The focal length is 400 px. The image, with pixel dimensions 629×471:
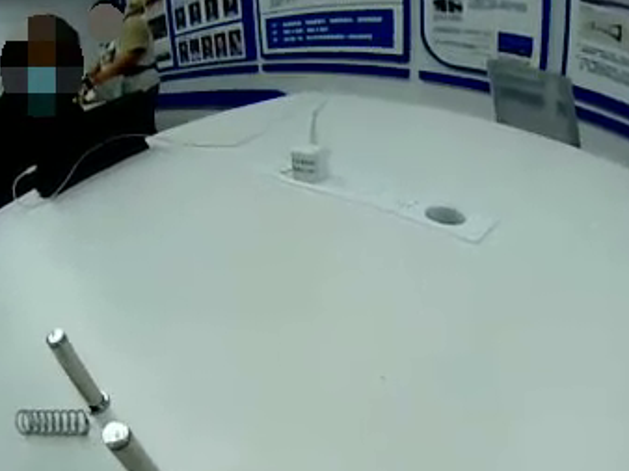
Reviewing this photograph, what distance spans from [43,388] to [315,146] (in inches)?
14.76

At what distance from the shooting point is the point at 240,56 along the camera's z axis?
9.664 ft

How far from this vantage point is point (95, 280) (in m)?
0.315

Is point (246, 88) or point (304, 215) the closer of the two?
point (304, 215)

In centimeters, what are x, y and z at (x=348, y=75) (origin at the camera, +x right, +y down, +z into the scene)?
(21.9, -106.9, 242.8)

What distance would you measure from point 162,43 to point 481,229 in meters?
4.095

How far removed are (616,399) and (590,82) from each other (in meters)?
1.923

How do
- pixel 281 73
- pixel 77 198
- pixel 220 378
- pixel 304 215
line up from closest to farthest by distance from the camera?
pixel 220 378 → pixel 304 215 → pixel 77 198 → pixel 281 73

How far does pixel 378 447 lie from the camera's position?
0.168 metres

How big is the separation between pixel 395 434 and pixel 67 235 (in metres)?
0.428

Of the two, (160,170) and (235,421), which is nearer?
(235,421)

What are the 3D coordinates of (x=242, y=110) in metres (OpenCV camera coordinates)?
(-0.176, -0.322, 0.949)

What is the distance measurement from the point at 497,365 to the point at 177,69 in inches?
159.32

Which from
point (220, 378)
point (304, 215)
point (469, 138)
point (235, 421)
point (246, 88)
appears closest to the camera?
point (235, 421)

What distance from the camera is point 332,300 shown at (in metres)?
0.272

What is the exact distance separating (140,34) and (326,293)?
2.355 meters

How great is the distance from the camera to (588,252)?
1.088 ft

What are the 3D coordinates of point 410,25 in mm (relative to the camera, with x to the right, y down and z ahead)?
(528, -1242, 1979)

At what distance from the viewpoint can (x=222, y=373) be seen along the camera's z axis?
216 mm

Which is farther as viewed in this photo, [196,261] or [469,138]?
[469,138]

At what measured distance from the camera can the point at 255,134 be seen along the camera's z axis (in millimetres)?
708

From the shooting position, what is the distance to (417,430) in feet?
0.575

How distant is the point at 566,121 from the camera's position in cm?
117.3
